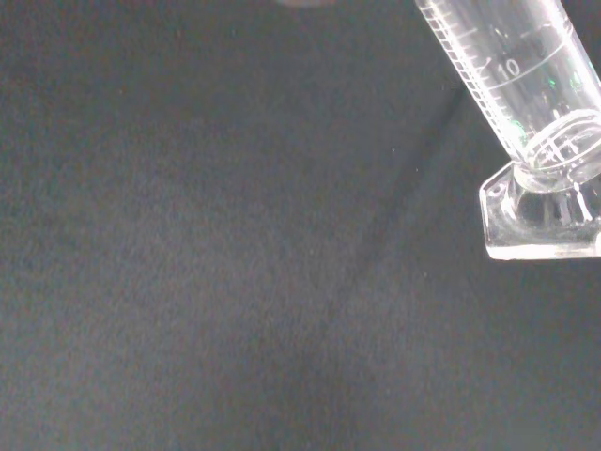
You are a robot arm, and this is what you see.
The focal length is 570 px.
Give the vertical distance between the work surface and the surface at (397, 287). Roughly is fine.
0.00 m
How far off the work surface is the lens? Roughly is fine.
0.28 m
